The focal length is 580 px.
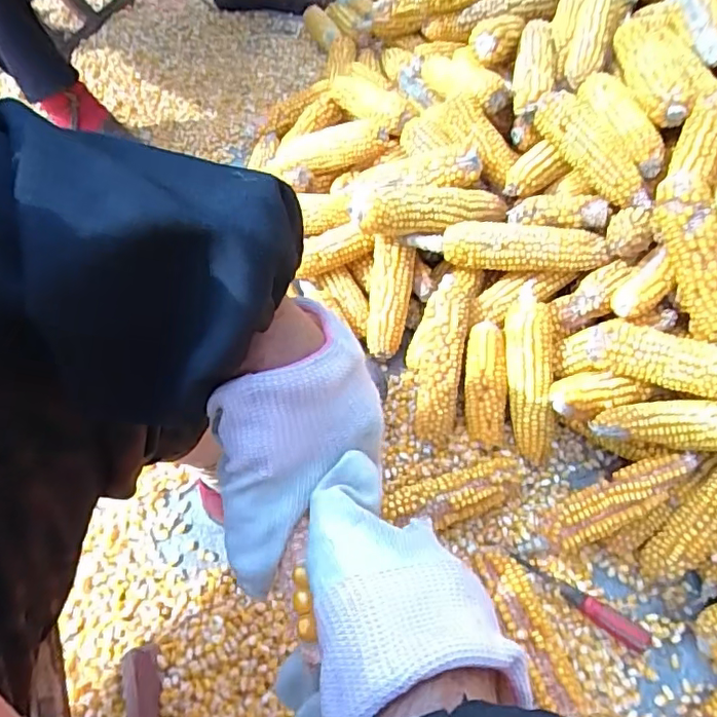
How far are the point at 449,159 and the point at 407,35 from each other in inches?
18.30

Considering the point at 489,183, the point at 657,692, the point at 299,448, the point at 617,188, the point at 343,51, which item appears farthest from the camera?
the point at 343,51

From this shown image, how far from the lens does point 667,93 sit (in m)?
0.588

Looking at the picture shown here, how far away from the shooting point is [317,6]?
43.10 inches

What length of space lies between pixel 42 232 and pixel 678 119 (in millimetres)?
629

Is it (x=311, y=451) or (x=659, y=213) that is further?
(x=659, y=213)

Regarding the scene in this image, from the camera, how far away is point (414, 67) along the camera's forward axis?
0.852 metres

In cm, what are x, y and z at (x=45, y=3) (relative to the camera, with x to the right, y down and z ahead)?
(-65.4, -74.2, 120.9)

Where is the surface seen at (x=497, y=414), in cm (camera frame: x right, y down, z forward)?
(15.2, 6.1, 63.0)

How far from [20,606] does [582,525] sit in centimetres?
46.7

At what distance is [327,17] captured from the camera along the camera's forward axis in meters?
1.070

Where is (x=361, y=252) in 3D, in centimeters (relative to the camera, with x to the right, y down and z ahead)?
(0.3, -13.5, 73.5)

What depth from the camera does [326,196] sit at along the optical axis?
2.474 feet

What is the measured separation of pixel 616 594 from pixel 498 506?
137 mm

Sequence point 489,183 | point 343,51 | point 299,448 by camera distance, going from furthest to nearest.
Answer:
1. point 343,51
2. point 489,183
3. point 299,448

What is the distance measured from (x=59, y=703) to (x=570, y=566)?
0.453 meters

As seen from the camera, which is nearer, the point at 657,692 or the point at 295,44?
the point at 657,692

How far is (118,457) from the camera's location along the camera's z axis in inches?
12.96

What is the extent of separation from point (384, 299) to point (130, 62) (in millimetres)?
777

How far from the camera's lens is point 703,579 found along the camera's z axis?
55.8cm

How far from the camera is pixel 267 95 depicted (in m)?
1.038

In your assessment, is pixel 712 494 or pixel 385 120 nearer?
pixel 712 494

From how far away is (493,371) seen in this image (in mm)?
630
